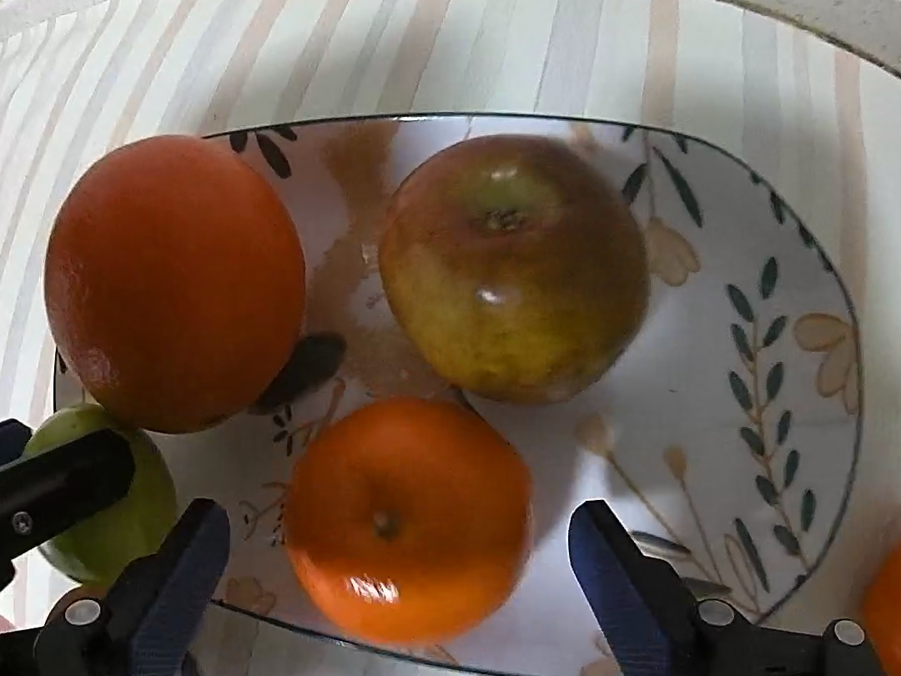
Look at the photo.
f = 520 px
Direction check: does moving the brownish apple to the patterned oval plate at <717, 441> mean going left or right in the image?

right

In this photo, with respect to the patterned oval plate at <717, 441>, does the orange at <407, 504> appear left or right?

left

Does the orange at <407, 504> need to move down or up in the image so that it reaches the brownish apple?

up

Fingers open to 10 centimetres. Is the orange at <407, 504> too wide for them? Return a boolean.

false

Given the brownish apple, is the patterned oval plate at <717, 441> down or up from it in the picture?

down

